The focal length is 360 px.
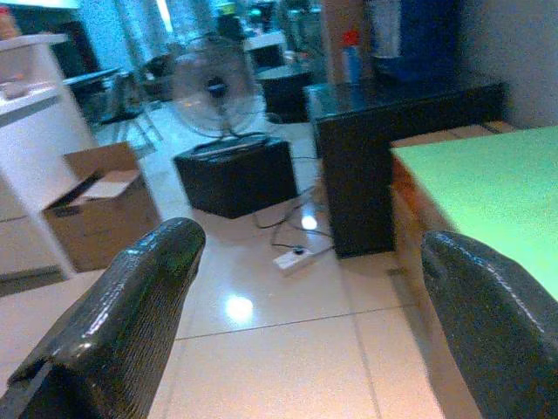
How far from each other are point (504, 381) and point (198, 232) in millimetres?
78

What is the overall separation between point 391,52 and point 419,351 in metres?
0.896

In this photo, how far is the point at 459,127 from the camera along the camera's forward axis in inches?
40.53

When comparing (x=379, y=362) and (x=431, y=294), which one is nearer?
(x=431, y=294)

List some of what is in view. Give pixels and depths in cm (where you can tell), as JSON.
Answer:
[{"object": "power strip", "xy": [292, 260], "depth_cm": 127.0}, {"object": "cardboard box", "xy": [97, 215]}, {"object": "black box", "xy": [236, 175]}, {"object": "standing fan", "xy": [214, 87]}, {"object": "dark cabinet", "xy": [358, 179]}]

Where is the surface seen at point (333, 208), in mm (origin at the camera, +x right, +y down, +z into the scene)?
(168, -9, 1160)

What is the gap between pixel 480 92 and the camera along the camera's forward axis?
3.214ft

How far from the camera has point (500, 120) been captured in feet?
3.298

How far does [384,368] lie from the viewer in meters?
0.912

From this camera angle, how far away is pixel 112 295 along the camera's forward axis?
66mm

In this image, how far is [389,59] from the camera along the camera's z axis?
1.160 m

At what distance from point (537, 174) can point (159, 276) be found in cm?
65.8

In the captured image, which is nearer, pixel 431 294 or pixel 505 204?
pixel 431 294

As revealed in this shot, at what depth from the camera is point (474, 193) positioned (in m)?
0.541

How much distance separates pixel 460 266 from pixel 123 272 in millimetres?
73

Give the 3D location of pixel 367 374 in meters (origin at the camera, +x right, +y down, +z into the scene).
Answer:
(0.218, 0.415, 0.906)

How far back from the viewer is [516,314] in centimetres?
6.6

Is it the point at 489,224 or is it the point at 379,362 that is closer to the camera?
the point at 489,224
